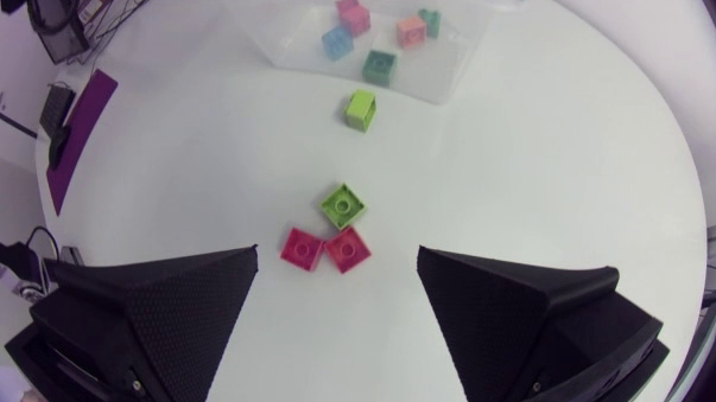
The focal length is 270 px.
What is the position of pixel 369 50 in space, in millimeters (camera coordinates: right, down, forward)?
(13, -139, 223)

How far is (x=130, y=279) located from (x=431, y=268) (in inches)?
3.72

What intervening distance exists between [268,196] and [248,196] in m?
0.025

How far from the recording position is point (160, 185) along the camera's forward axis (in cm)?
29.5

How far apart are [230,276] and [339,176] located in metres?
0.199

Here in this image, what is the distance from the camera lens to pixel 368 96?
0.253 metres

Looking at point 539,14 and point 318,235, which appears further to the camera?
point 539,14

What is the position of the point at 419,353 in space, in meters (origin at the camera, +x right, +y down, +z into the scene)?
(0.061, 0.149, 0.228)

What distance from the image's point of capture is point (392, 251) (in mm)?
252

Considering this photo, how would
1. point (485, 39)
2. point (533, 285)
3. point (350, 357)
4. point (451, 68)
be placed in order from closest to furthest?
point (533, 285), point (451, 68), point (350, 357), point (485, 39)

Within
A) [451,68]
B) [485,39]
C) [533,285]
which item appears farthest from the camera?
[485,39]

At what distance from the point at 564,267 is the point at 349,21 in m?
0.324

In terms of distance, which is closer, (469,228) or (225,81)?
(469,228)

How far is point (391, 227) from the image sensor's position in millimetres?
256

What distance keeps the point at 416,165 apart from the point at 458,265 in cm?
19.8

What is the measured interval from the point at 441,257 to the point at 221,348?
8.0 cm

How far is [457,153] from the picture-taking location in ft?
0.867

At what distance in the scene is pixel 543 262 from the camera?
23.1cm

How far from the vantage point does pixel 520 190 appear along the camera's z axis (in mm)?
249

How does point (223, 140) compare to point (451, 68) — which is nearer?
point (451, 68)

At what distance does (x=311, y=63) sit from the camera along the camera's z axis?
0.281 m

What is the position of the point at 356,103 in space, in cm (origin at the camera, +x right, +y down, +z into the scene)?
(0.0, -9.5, 25.2)

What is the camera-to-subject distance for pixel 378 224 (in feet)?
0.847
